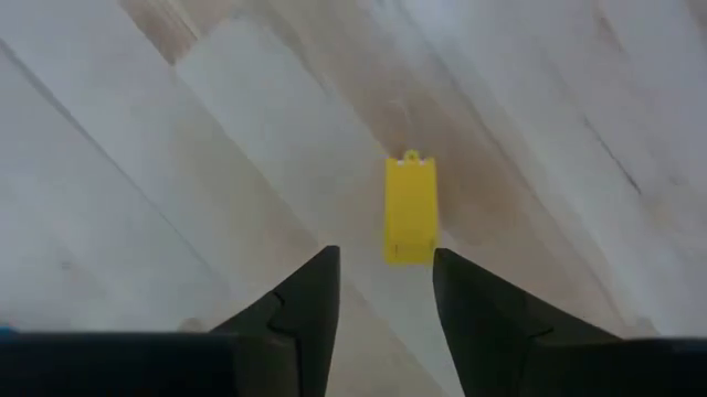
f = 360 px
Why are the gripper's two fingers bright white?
They aren't white; the gripper's fingers are black.
How far off is the item at (x=410, y=210) from whoever took this picture in centimetres? Round it. Spell it out.
Twelve centimetres
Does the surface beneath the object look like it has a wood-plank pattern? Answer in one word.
Yes
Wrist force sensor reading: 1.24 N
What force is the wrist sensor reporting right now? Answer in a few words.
1.24 N
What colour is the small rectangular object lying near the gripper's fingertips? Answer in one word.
Yellow
